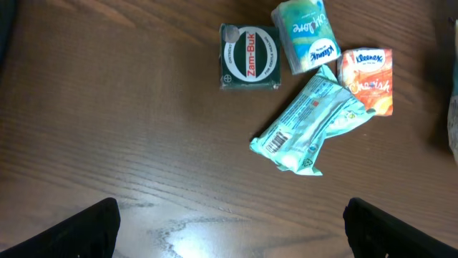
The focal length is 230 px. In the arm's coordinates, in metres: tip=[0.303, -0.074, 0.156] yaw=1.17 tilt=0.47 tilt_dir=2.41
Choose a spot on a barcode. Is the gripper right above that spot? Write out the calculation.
Barcode: pixel (280, 138)
Where the gripper would land: (205, 158)
Error right in the image ≈ 0.077 m
Error up in the image ≈ 0.024 m
Image right, in the arm's axes = (cos(yaw), sin(yaw)) = (cos(1.17), sin(1.17)) = (0.390, 0.921)
Image up, in the arm's axes = (-sin(yaw), cos(yaw)) = (-0.921, 0.390)
Move = error right × image right + error up × image up = 0.077 × (0.390, 0.921) + 0.024 × (-0.921, 0.390) = (0.008, 0.080) m
Target = tip + move = (0.303, -0.074) + (0.008, 0.080) = (0.311, 0.006) m
Distance to move = √(0.008² + 0.080²) = 0.080 m
Lined up (within 0.02 m)? 0.080 ≥ 0.02, so no
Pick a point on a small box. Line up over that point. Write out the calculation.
Small box: pixel (250, 42)
Where the gripper would land: (205, 158)
Error right in the image ≈ 0.044 m
Error up in the image ≈ 0.122 m
Image right, in the arm's axes = (cos(yaw), sin(yaw)) = (cos(1.17), sin(1.17)) = (0.390, 0.921)
Image up, in the arm's axes = (-sin(yaw), cos(yaw)) = (-0.921, 0.390)
Move = error right × image right + error up × image up = 0.044 × (0.390, 0.921) + 0.122 × (-0.921, 0.390) = (-0.095, 0.088) m
Target = tip + move = (0.303, -0.074) + (-0.095, 0.088) = (0.208, 0.014) m
Distance to move = √((-0.095)² + 0.088²) = 0.129 m
Already lined up (within 0.02 m)? 0.129 ≥ 0.02, so no
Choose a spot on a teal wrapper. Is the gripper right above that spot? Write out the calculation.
Teal wrapper: pixel (325, 113)
Where the gripper would land: (205, 158)
Error right in the image ≈ 0.121 m
Error up in the image ≈ 0.050 m
Image right, in the arm's axes = (cos(yaw), sin(yaw)) = (cos(1.17), sin(1.17)) = (0.390, 0.921)
Image up, in the arm's axes = (-sin(yaw), cos(yaw)) = (-0.921, 0.390)
Move = error right × image right + error up × image up = 0.121 × (0.390, 0.921) + 0.050 × (-0.921, 0.390) = (0.001, 0.131) m
Target = tip + move = (0.303, -0.074) + (0.001, 0.131) = (0.304, 0.057) m
Distance to move = √(0.001² + 0.131²) = 0.131 m
Lined up (within 0.02 m)? 0.131 ≥ 0.02, so no
